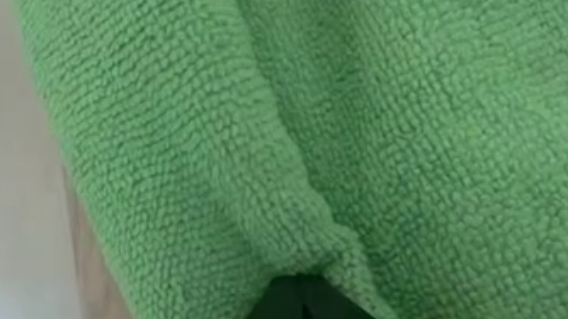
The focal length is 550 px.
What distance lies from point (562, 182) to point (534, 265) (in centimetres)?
1.5

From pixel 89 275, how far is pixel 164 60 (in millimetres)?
55

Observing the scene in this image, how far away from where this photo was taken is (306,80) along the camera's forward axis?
0.397 feet

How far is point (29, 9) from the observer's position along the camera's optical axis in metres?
0.129

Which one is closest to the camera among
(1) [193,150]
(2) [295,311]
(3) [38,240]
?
(2) [295,311]

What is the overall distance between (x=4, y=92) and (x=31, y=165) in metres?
0.024

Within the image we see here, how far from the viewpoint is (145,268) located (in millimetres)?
114

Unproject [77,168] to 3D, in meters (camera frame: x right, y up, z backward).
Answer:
(-0.047, -0.002, -0.122)

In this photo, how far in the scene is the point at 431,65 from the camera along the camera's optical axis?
112mm

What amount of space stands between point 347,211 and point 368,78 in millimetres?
27

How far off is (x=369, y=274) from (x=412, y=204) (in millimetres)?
16

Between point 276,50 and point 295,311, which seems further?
point 276,50

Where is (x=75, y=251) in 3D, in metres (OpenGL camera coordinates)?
(-0.051, -0.023, -0.131)

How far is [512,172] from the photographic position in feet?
0.340

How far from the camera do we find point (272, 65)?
12.3cm

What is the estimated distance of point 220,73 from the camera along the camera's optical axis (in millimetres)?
111

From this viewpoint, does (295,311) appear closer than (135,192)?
Yes

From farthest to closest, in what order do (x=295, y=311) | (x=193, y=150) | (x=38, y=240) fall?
1. (x=38, y=240)
2. (x=193, y=150)
3. (x=295, y=311)

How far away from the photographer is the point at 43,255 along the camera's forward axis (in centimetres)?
13.3

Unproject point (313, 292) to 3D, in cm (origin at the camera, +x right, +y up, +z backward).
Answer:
(0.5, -2.3, -9.6)

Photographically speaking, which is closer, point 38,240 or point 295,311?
point 295,311

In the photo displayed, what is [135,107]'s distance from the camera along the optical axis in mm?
116

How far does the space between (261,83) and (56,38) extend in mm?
50
